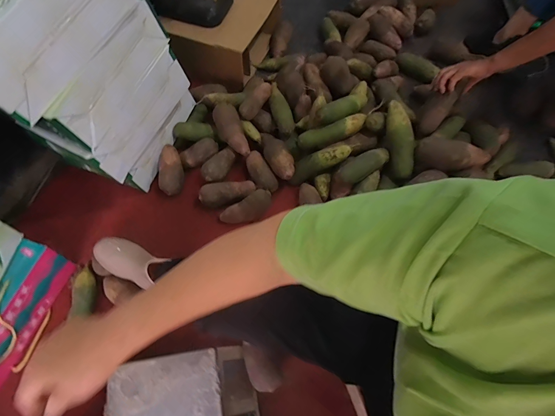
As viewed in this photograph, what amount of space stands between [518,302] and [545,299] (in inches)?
0.42

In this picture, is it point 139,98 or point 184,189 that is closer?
point 139,98

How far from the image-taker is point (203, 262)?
0.324m

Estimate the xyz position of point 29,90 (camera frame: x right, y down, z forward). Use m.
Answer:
(-0.445, -0.211, 0.532)

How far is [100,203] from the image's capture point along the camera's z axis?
0.918 metres

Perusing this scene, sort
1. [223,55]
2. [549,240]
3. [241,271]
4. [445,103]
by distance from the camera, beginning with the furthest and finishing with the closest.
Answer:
[223,55], [445,103], [241,271], [549,240]

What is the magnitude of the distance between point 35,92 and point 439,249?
679 mm

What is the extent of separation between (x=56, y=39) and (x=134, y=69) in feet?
0.647

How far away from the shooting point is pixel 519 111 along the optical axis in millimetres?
1083

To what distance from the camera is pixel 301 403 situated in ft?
2.447

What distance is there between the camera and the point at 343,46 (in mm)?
1173

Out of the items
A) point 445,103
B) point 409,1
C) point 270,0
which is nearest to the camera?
point 445,103

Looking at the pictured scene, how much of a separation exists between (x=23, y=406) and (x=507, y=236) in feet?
1.412

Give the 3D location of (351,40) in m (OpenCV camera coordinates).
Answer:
(0.283, -0.655, 1.281)

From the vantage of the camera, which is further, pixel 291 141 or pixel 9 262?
pixel 291 141

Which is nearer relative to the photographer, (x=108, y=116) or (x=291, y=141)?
(x=108, y=116)

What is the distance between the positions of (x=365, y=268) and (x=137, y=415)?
624mm

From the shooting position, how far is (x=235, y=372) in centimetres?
70.0

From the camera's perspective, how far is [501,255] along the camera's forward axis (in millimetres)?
170

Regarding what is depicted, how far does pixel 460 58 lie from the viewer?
126.9 centimetres

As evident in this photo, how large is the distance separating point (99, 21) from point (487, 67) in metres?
0.895

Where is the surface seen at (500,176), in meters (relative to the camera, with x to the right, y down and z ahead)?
(0.608, -0.086, 0.944)

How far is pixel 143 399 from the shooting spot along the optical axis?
0.622 m
